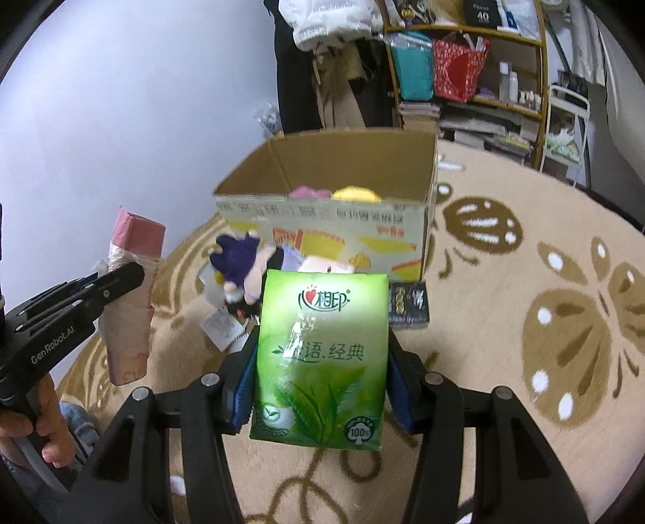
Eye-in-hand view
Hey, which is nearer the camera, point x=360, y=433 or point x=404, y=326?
point x=360, y=433
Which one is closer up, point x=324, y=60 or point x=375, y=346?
point x=375, y=346
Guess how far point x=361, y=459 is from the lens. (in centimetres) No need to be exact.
16
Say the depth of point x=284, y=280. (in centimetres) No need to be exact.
10
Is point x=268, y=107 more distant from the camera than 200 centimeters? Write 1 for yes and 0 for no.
0
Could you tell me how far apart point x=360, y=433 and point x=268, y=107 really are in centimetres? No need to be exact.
134
